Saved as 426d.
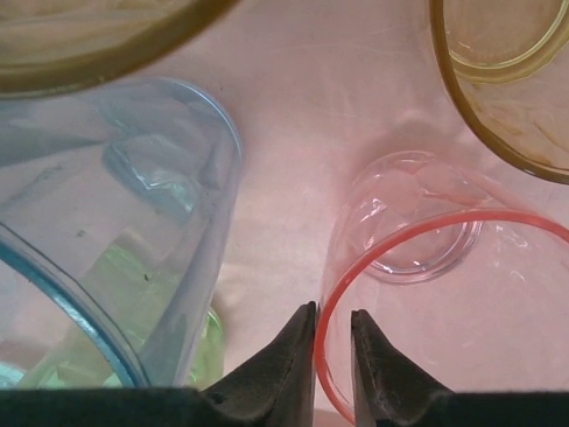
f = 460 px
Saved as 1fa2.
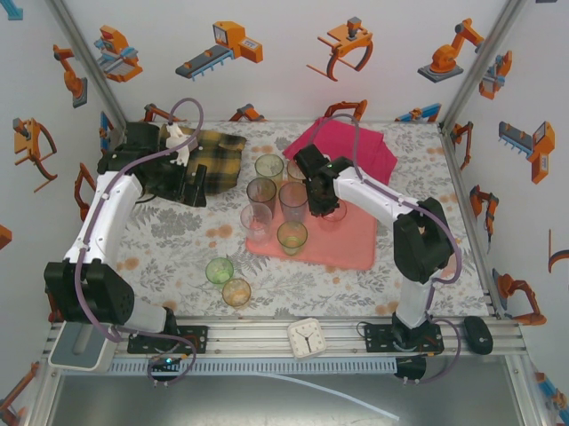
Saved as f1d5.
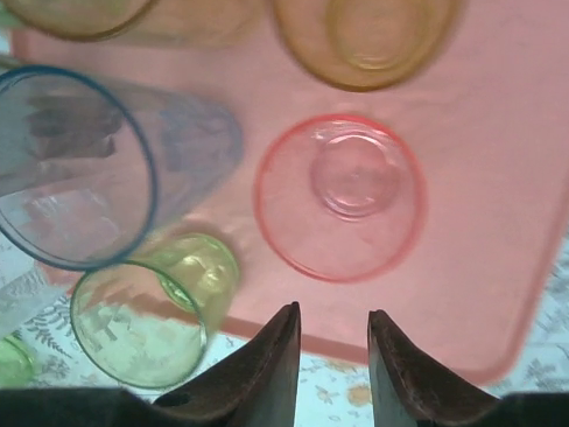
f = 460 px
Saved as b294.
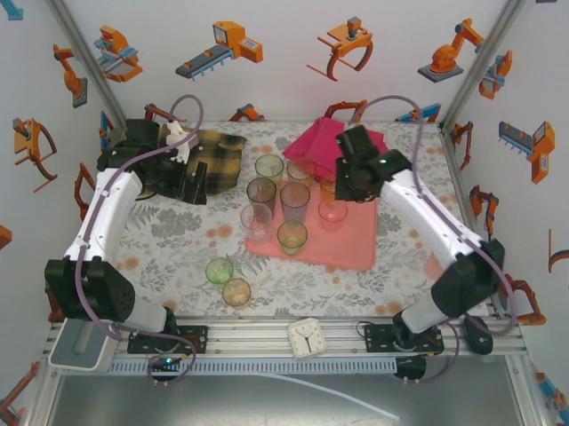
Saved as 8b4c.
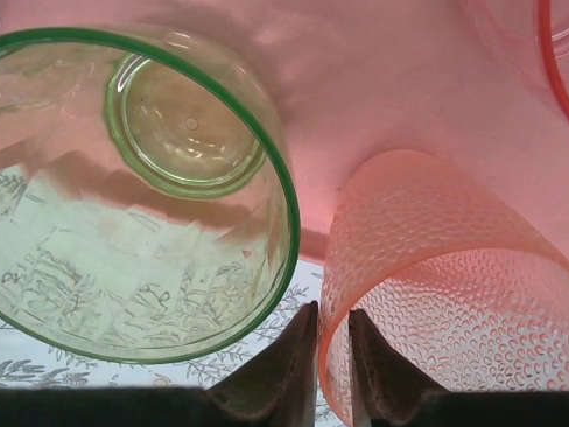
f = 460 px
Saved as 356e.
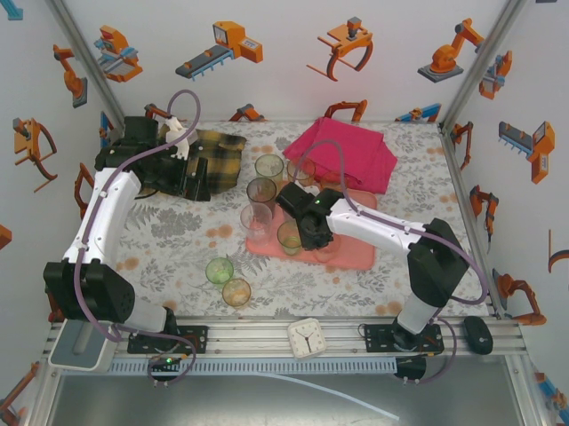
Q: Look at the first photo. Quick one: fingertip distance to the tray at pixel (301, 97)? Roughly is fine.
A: I'd put it at 9 centimeters.
